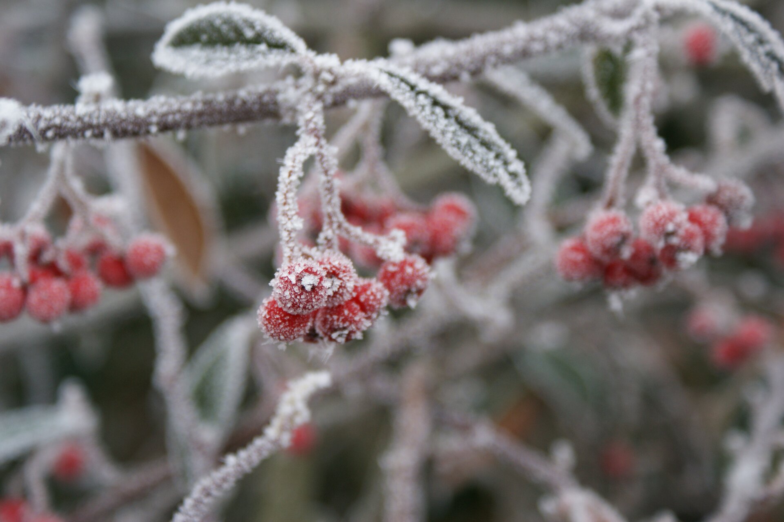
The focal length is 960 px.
i need the depth for the spot at pixel column 226, row 43
Answer in a sentence.
In this image, the depth of the spot at pixel column 226, row 43 is roughly 12.1cm.
Is the cluster of red berries at pixel column 653, row 240 less than 22cm away from where the picture was taken?
yep
Give me the depth of the small red fruit at pixel column 404, row 280. Answer in a sentence.
Measured from the camera, the small red fruit at pixel column 404, row 280 is 11.4cm away.
Tell me the distance between the camera and the spot at pixel column 4, row 294. Answer in a sentence.
The distance between the lens and the spot at pixel column 4, row 294 is 12.6cm.
Report the depth value at the spot at pixel column 59, row 282. Answer in a sentence.
The scene depth at the spot at pixel column 59, row 282 is 12.9cm.
what is distance of the spot at pixel column 187, row 52 to the camera
Answer in a sentence.
From where the picture was taken, the spot at pixel column 187, row 52 is about 12.3cm away.
